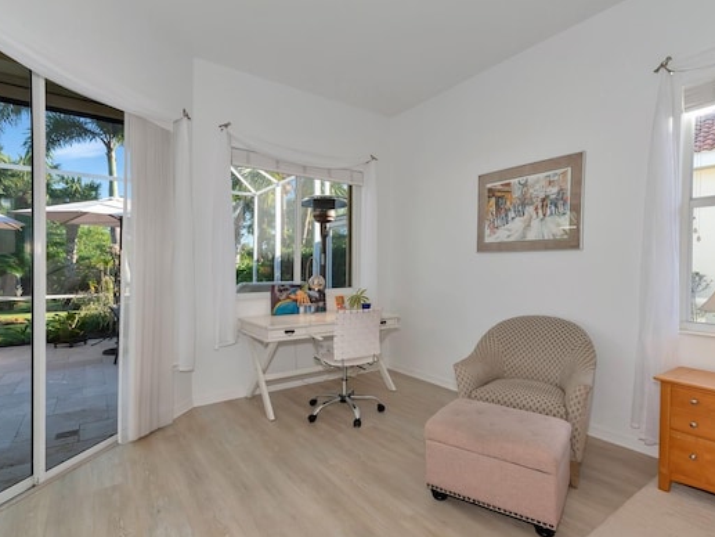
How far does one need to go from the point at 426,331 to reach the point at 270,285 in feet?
5.86

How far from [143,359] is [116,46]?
7.05 ft

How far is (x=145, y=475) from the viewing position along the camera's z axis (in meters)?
2.32

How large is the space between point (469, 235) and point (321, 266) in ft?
5.52

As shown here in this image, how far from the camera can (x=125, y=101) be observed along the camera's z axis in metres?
2.51

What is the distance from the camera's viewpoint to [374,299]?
14.9 feet

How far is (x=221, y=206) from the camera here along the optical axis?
345 centimetres

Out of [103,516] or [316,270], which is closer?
[103,516]

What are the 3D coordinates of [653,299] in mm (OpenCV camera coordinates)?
(1881, 198, 2435)

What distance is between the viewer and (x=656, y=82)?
255 centimetres

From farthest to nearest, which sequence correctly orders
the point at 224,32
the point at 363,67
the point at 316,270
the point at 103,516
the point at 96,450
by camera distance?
the point at 316,270
the point at 363,67
the point at 224,32
the point at 96,450
the point at 103,516

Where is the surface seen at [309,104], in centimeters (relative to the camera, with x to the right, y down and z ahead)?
(-53, -177, 415)

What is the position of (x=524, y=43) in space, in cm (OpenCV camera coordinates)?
(140, -189, 322)

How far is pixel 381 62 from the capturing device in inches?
139

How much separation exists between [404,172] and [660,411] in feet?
11.0

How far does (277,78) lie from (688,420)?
4.12 meters

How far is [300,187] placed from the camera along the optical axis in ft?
13.9

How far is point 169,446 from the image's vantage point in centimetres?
268

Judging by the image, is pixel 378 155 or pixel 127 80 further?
pixel 378 155

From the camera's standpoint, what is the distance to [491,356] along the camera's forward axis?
2916 millimetres

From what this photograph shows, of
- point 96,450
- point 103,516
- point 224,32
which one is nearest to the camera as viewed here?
point 103,516

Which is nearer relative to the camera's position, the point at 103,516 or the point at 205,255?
the point at 103,516

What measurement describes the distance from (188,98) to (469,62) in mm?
2543
